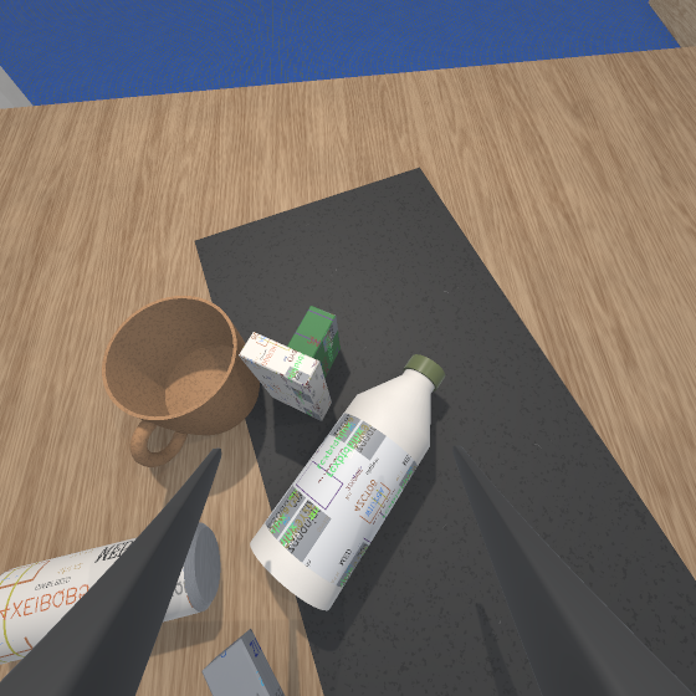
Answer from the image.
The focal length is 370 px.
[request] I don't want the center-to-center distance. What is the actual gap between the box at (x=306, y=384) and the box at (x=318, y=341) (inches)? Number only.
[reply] 0.3
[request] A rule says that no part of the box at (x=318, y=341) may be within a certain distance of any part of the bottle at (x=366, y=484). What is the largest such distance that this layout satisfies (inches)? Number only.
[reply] 1.4
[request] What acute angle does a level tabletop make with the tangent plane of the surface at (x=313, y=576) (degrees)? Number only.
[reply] 26
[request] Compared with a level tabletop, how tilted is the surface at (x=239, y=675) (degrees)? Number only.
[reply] 0
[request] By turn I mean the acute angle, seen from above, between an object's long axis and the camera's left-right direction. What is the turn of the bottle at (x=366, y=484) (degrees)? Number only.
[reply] 54
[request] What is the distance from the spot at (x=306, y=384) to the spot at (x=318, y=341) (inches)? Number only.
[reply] 2.2
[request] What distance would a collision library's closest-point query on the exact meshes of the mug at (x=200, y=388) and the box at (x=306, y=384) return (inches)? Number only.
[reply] 0.3
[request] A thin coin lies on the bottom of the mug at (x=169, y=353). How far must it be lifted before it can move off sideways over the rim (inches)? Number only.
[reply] 2.9
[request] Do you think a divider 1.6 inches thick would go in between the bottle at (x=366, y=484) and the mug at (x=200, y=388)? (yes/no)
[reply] Yes
